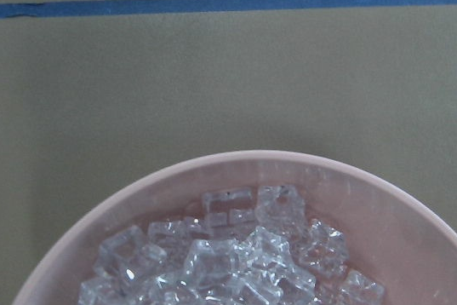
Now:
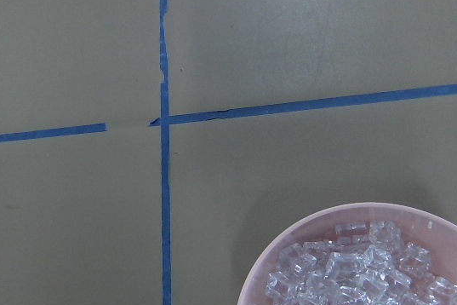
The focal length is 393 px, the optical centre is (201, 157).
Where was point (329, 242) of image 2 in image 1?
[194, 221]
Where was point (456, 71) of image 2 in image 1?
out of view
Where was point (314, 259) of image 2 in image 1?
[163, 254]
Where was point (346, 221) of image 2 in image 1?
[221, 186]
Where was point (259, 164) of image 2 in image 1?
[91, 94]
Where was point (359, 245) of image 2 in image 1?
[240, 227]
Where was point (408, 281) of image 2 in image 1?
[311, 282]
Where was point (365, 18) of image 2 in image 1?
out of view
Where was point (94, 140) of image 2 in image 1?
out of view
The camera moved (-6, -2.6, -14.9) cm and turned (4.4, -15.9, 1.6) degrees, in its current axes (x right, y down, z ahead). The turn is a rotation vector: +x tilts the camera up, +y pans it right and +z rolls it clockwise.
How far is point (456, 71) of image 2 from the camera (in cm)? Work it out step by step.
Match in image 1: out of view, so can't triangulate
Estimated depth ≈ 38.2 cm
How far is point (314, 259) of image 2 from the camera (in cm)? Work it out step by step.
Match in image 1: (163, 254)
Lens distortion: small
Corrected for the turn = (163, 254) rotated by (-4.4, 15.9, -1.6) degrees = (277, 288)
Shift in x = 277 − 314 = -37 px
Pixels from centre = 277 − 201 = 76 px
Depth = (focal length × move right − pixels from centre × move ahead) ÷ shift = (393 × (-6) − 76 × (-14.9)) ÷ (-37) = (-2358 − (-1132.4)) ÷ (-37) = -1225.6 ÷ (-37) = 33.1 cm
